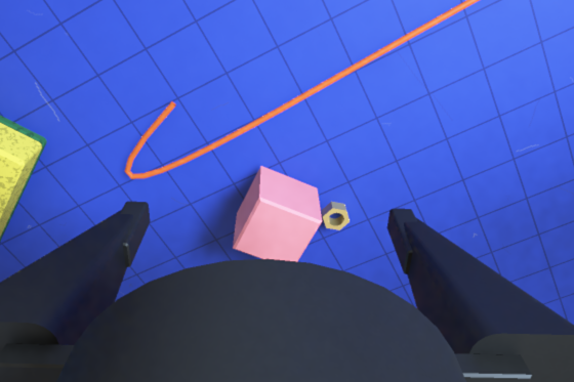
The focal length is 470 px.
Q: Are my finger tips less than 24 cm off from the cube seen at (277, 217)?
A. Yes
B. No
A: A
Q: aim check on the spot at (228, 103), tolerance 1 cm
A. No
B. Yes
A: A
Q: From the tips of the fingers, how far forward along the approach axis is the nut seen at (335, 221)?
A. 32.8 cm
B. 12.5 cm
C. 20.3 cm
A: B
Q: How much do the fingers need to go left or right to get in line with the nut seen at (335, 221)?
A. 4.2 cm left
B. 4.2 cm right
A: B
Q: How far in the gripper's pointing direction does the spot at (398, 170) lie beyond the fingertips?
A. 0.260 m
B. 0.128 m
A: B
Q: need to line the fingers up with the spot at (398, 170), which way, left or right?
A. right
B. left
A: A
